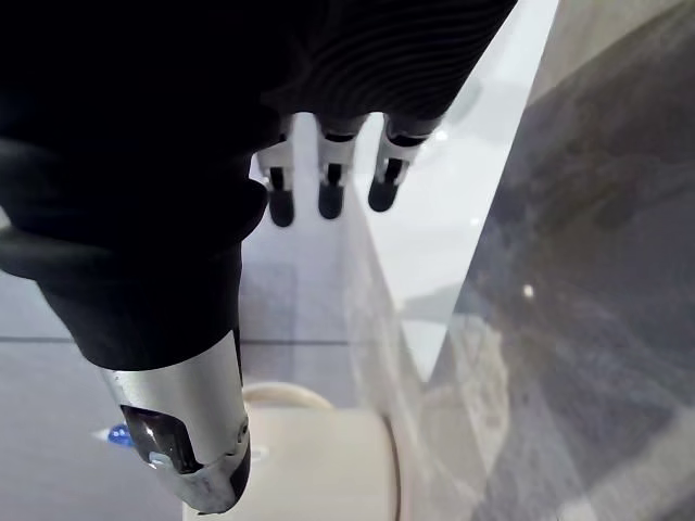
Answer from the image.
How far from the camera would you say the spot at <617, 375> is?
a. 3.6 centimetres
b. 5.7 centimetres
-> b
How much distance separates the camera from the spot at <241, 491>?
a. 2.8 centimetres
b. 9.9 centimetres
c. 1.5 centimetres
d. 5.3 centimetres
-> b
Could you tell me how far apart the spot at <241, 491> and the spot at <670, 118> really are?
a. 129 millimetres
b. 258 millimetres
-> a
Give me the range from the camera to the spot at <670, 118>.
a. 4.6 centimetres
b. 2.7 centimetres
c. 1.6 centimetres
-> a
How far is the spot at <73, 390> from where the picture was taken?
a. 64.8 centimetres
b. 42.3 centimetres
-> a
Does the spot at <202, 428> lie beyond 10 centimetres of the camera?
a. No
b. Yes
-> a
